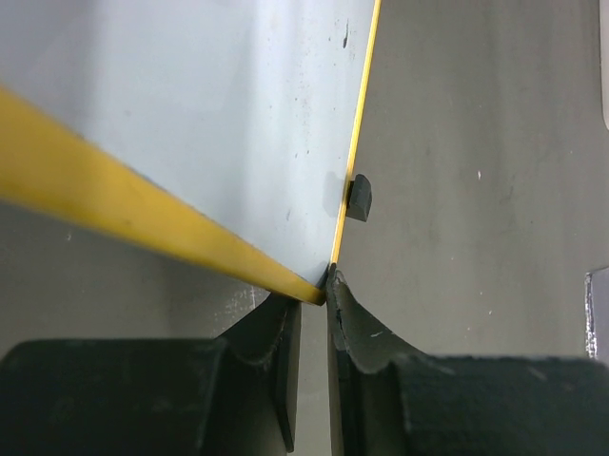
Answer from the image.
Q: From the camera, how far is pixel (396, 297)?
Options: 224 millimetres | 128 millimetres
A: 224 millimetres
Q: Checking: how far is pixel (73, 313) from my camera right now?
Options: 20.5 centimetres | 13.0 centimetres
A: 13.0 centimetres
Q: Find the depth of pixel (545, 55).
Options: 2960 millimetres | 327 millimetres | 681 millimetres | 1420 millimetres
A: 327 millimetres
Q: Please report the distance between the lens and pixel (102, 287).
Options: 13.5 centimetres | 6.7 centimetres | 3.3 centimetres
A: 13.5 centimetres
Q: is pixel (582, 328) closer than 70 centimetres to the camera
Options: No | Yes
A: Yes
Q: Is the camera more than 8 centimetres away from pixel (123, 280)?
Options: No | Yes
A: Yes
